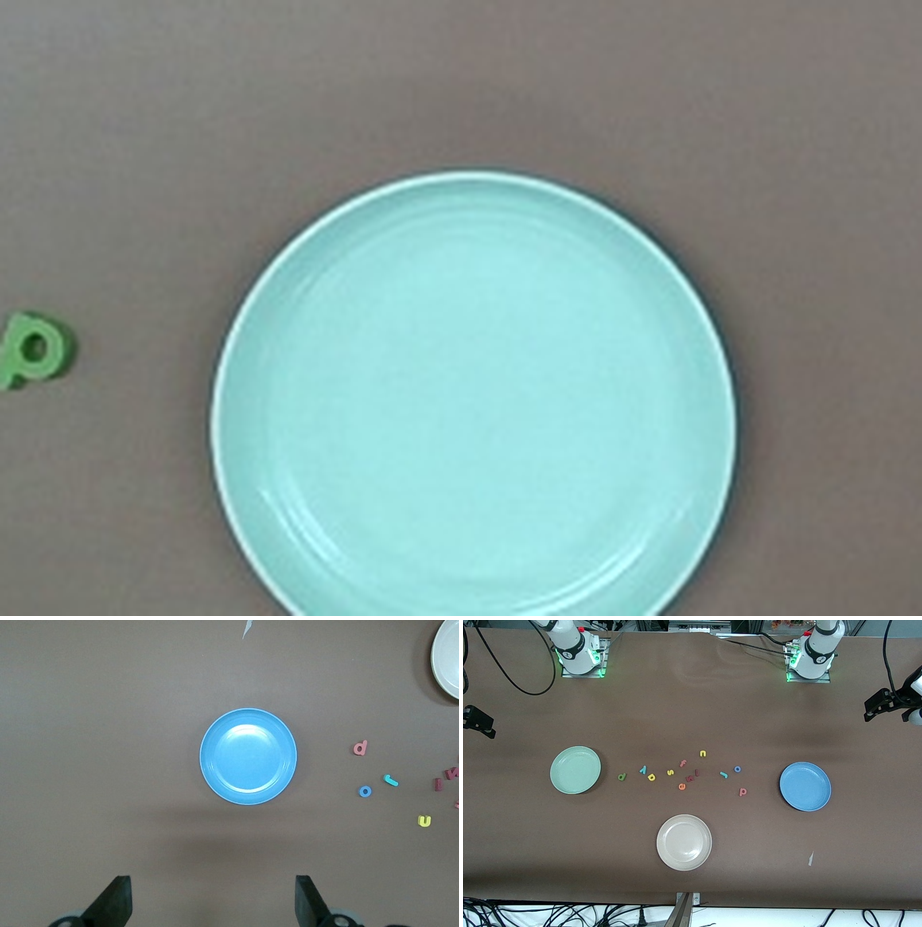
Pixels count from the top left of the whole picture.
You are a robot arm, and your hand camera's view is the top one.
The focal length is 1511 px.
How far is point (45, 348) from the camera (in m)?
0.592
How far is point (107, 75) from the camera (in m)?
0.583
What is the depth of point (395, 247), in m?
0.584
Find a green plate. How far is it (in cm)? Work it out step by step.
Pixel: (476, 422)
Endpoints: (211, 430), (736, 430)
Apparent size = 736 - 211 = 525 px
Real size ≈ 20.0 cm
Distance = focal length · real size / apparent size = 1511 · 20.0 / 525 = 57.6 cm
